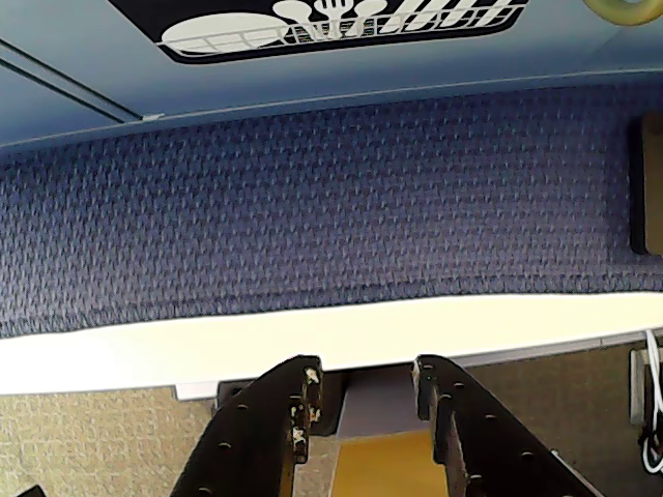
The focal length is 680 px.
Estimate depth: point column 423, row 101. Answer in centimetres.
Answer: 33.7
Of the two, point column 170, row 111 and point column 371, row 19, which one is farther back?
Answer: point column 170, row 111
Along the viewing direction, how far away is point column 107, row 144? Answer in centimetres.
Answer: 33.9
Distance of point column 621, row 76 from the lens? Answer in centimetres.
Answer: 33.2
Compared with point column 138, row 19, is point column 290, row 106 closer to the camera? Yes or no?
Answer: No
